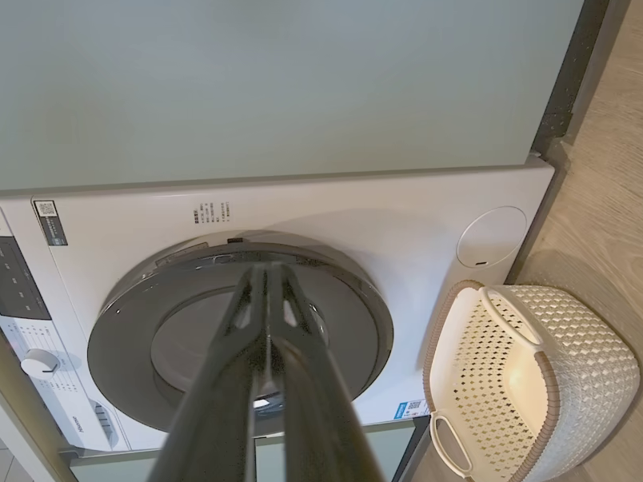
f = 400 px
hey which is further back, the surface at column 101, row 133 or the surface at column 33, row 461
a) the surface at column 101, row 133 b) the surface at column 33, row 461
b) the surface at column 33, row 461

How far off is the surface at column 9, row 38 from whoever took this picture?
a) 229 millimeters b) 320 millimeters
b) 320 millimeters

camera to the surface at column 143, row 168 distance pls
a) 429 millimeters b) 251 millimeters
a) 429 millimeters

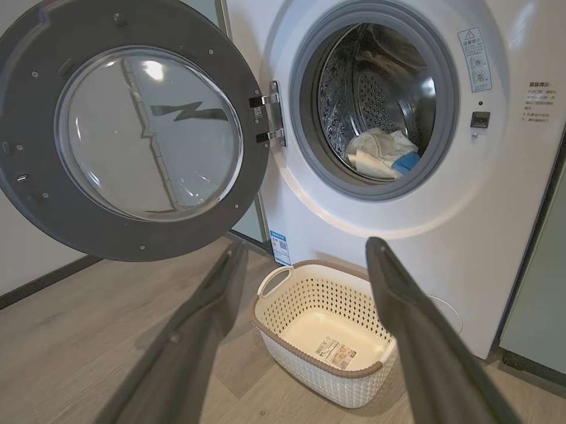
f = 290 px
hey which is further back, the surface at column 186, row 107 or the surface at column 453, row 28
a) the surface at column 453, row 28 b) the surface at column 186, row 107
b) the surface at column 186, row 107

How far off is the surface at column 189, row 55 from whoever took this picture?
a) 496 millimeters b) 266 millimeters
a) 496 millimeters

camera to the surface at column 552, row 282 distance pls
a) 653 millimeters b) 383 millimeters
b) 383 millimeters

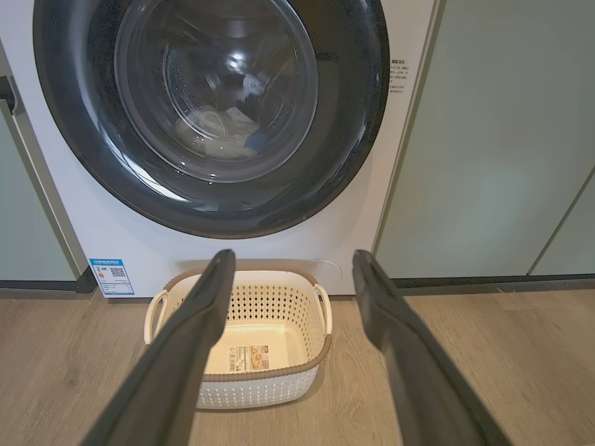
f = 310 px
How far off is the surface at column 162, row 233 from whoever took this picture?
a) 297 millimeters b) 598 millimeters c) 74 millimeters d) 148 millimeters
b) 598 millimeters

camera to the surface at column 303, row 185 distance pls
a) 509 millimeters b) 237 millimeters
a) 509 millimeters

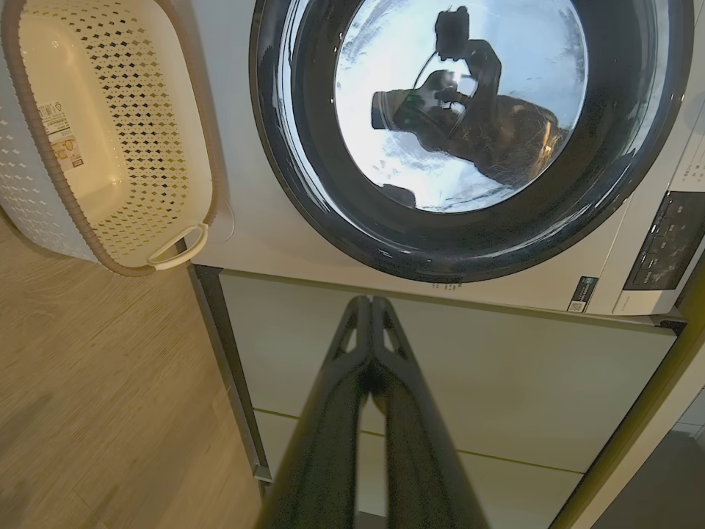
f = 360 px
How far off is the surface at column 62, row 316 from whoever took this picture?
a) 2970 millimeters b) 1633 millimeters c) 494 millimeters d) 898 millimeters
c) 494 millimeters

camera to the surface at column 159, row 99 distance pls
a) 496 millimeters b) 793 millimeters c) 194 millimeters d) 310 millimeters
a) 496 millimeters

